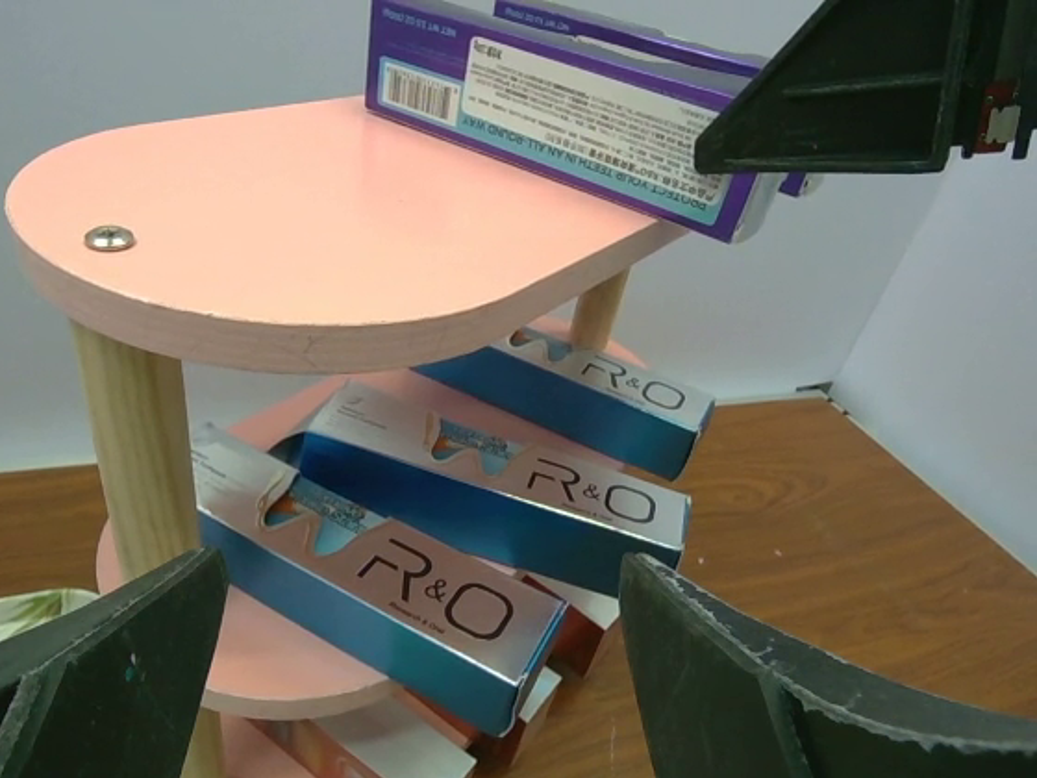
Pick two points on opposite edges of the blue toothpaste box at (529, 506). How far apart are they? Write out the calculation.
True span ≈ 18.5 cm
Edges: (304, 430), (679, 558)
Span in pixels = √((679 - 304)² + (558 - 430)²) = 396 px
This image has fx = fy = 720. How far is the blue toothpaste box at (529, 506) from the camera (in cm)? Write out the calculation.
Depth = focal length × true span / span in pixels = 720 × 18.5 / 396 = 33.6 cm
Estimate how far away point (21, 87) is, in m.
0.49
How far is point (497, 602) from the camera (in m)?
0.28
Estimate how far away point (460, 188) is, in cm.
27.5
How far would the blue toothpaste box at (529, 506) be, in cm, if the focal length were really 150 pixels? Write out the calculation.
Depth = focal length × true span / span in pixels = 150 × 18.5 / 396 = 7.0 cm
